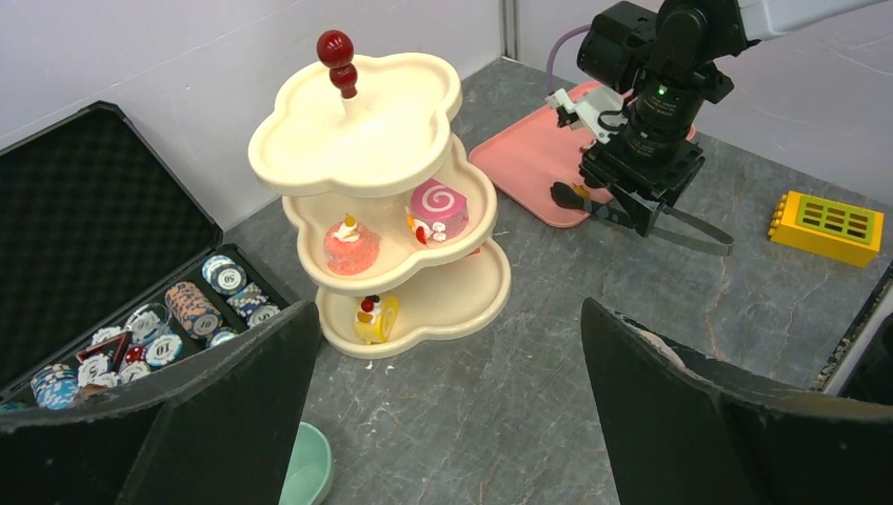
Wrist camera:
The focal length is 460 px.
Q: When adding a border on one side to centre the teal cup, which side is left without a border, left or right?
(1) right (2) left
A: (1)
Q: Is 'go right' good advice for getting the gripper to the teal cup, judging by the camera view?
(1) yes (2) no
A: (2)
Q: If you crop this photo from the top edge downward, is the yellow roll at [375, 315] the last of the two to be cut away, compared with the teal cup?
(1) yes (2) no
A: (2)
